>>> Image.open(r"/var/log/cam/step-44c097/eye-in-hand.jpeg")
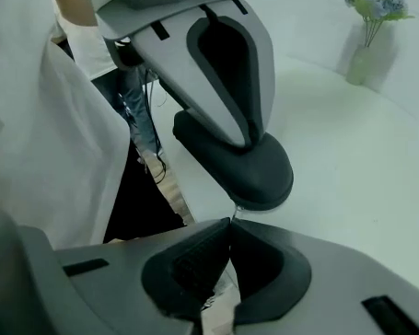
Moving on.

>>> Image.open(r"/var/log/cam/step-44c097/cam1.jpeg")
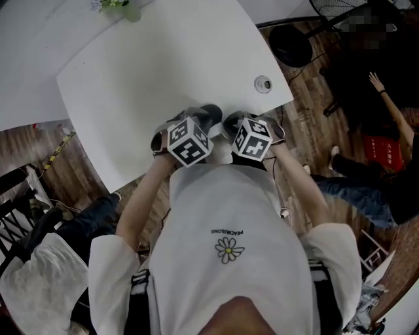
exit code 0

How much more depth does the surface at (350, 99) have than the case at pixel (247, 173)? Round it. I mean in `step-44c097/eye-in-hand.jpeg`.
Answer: by 9 centimetres
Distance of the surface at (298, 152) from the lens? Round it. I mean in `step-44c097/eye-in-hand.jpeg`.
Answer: I'd say 16 centimetres.
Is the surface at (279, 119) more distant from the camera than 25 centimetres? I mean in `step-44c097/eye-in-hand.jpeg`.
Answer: no
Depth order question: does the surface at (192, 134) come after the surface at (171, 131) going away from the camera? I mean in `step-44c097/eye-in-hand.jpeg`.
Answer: no
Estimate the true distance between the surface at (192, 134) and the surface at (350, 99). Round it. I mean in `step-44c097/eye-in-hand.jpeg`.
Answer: Around 37 centimetres.
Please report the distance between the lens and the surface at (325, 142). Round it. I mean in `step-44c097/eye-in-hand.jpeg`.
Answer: Close to 16 centimetres.
